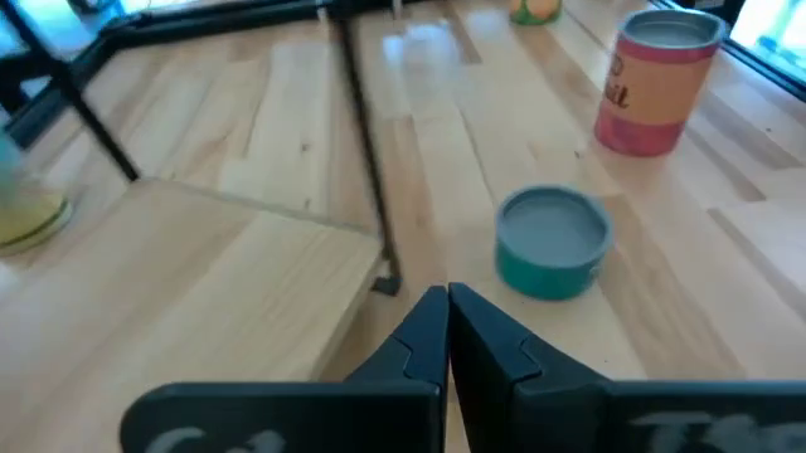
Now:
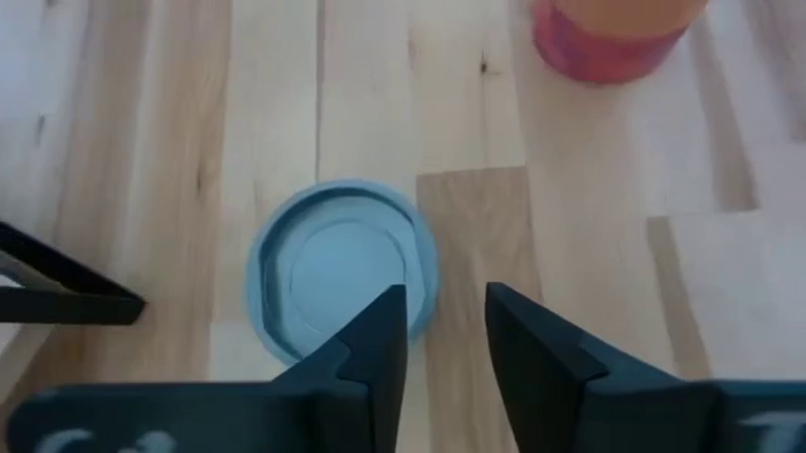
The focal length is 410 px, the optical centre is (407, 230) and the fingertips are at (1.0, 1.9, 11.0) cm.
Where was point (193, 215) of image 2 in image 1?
[420, 237]
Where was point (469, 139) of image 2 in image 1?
[583, 185]
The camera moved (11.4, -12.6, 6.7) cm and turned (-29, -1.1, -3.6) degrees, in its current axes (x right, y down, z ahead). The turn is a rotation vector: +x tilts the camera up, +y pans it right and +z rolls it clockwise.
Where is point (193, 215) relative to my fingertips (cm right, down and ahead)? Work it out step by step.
Match in image 1: (420, 237)
Lens distortion: small
With the camera's turn undone = (420, 237) rotated by (29, 1.1, 3.6) degrees = (437, 13)
Parallax in x = 437 - 193 = 244 px
Pixels from centre = 437 - 407 = 30 px
Depth = (focal length * move right - pixels from centre * move ahead) / parallax = (410 * 11.4 - 30 * 6.7) / 244 = (4674 - 201) / 244 = 4473 / 244 = 18.3 cm
Right of the camera = (x - centre x) * depth / focal length = (193 - 407) * 18.3 / 410 = -9.6 cm
Down from the camera = (y - centre y) * depth / focal length = (215 - 230) * 18.3 / 410 = -0.7 cm
Offset = (right, down, depth) - fingertips = (-9.6, -0.7, 18.3) - (1.0, 1.9, 11.0) = (-10.6, -2.6, 7.3) cm
Between the fingers? no
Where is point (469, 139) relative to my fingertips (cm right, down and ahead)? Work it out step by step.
Match in image 1: (583, 185)
Lens distortion: small
With the camera's turn undone = (583, 185) rotated by (29, 1.1, 3.6) degrees = (641, -46)
Parallax in y = -46 - 139 = -185 px
Pixels from centre = -46 - 230 = -276 px
Depth = (focal length * move down - pixels from centre * move ahead) / parallax = (410 * (-12.6) - (-276) * 6.7) / (-185) = (-5166 - (-1849.2)) / (-185) = -3316.8 / (-185) = 17.9 cm
Right of the camera = (x - centre x) * depth / focal length = (469 - 407) * 17.9 / 410 = 2.7 cm
Down from the camera = (y - centre y) * depth / focal length = (139 - 230) * 17.9 / 410 = -4.0 cm
Offset = (right, down, depth) - fingertips = (2.7, -4.0, 17.9) - (1.0, 1.9, 11.0) = (1.7, -5.9, 6.9) cm
Between the fingers? no
